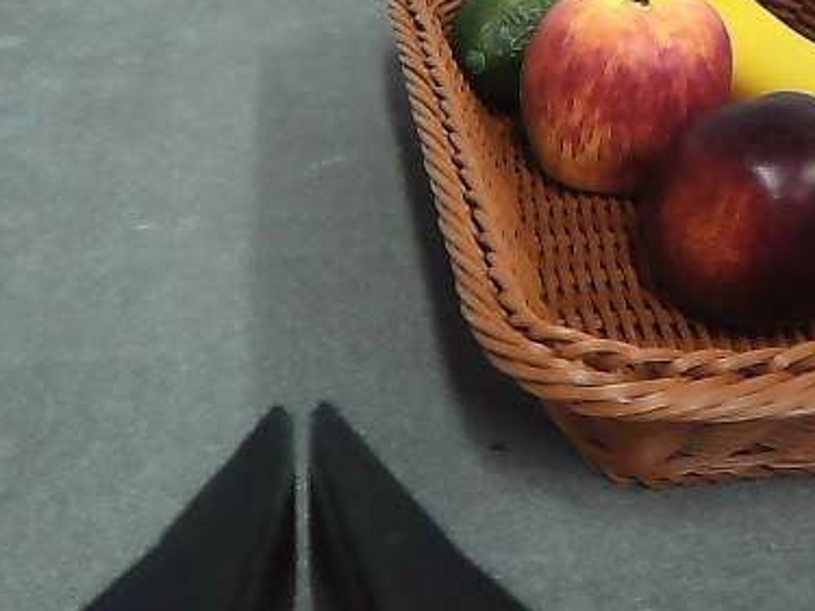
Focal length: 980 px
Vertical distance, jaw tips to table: 12 cm
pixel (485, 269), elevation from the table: 6 cm
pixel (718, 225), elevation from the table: 5 cm
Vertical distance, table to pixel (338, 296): 0 cm
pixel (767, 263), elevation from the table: 4 cm
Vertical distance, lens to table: 21 cm
